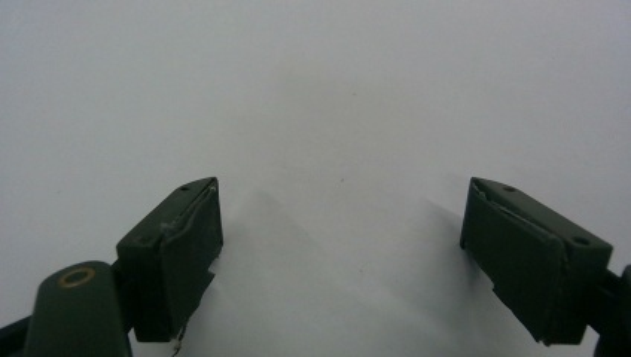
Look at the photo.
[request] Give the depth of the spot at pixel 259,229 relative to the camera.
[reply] About 10.6 centimetres from the camera.
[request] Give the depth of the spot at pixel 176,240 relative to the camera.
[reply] About 6.4 centimetres from the camera.
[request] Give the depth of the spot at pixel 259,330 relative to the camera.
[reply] About 9.2 centimetres from the camera.
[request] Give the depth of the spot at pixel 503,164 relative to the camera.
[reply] About 11.8 centimetres from the camera.
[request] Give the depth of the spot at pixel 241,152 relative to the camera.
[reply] About 12.0 centimetres from the camera.
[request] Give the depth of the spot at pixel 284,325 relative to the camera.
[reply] About 9.3 centimetres from the camera.
